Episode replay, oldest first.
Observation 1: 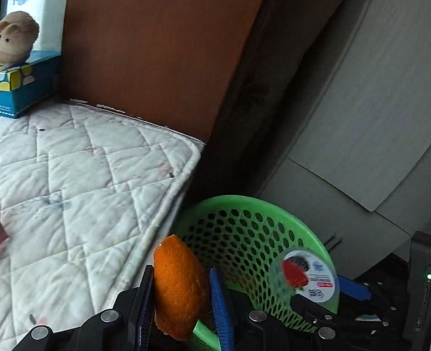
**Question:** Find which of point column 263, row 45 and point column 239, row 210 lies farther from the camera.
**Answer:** point column 263, row 45

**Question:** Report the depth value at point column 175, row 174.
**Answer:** 11.4 inches

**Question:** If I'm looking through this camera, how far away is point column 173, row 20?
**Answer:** 10.6 inches

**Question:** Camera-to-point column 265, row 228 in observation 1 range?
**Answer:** 16.3 inches

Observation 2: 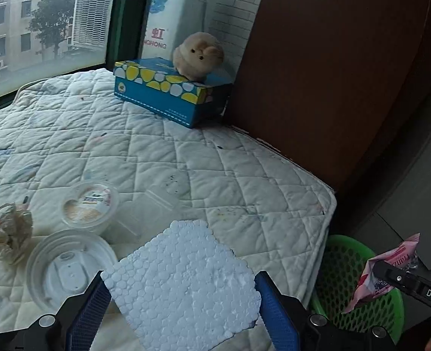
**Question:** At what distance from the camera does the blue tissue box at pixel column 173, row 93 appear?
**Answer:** 16.5 inches

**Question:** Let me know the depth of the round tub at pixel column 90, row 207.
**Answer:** 8.5 inches

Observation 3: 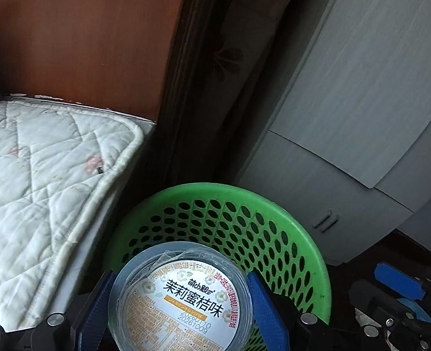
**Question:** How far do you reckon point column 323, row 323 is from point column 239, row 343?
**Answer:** 1.6 inches

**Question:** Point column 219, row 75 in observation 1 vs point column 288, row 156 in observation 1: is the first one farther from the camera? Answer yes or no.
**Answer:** no

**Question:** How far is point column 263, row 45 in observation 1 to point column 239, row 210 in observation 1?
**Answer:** 17.0 inches

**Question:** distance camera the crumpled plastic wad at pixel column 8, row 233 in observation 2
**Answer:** 6.1 inches

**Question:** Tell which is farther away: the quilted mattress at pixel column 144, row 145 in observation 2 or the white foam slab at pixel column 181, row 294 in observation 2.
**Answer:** the quilted mattress

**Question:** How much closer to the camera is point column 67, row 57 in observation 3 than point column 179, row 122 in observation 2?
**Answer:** 8.8 inches

